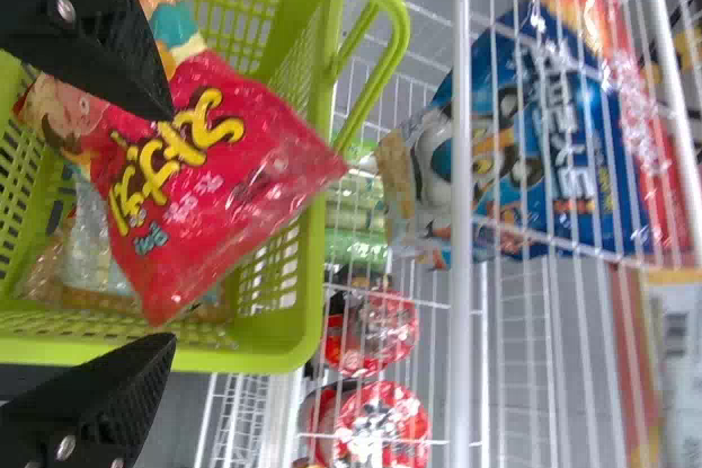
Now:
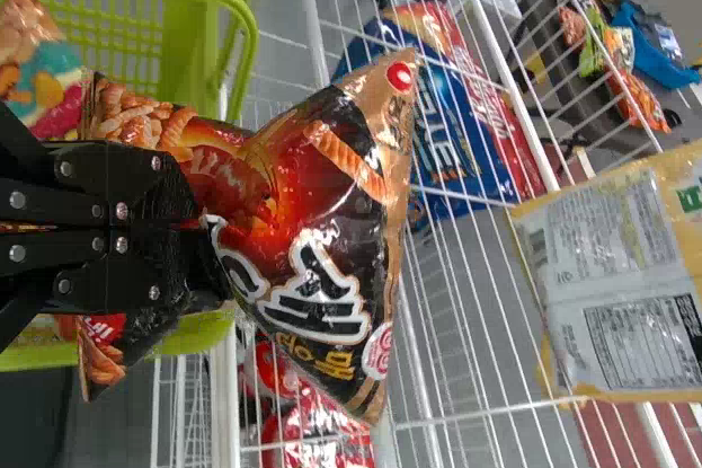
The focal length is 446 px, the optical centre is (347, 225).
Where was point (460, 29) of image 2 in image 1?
[628, 27]
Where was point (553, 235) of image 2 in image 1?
[700, 325]
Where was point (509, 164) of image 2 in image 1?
[653, 206]
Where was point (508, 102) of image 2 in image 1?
[669, 130]
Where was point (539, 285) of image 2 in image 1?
[664, 376]
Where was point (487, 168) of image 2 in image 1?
[625, 206]
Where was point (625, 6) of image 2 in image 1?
out of view
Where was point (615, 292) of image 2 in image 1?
out of view
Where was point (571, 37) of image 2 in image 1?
out of view
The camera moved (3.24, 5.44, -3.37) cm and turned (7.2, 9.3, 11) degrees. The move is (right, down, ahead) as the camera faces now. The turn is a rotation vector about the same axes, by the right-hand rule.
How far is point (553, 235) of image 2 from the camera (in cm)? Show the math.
Match in image 1: (700, 325)
Lens distortion: small
Corrected for the turn = (700, 325) rotated by (-7.2, -9.3, -11) degrees = (618, 313)
Parallax in y = 313 - 235 = 78 px
Pixels from centre = 313 - 225 = 88 px
Depth = (focal length · move down - pixels from centre · move ahead) / parallax = (446 · 5.44 - 88 · (-3.37)) / 78 = (2426.24 - (-296.56)) / 78 = 2722.8 / 78 = 34.9 cm
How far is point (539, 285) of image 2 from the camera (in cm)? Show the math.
Match in image 1: (664, 376)
Lens distortion: small
Corrected for the turn = (664, 376) rotated by (-7.2, -9.3, -11) degrees = (602, 368)
Parallax in y = 368 - 285 = 83 px
Pixels from centre = 368 - 225 = 143 px
Depth = (focal length · move down - pixels from centre · move ahead) / parallax = (446 · 5.44 - 143 · (-3.37)) / 83 = (2426.24 - (-481.91)) / 83 = 2908.15 / 83 = 35.0 cm
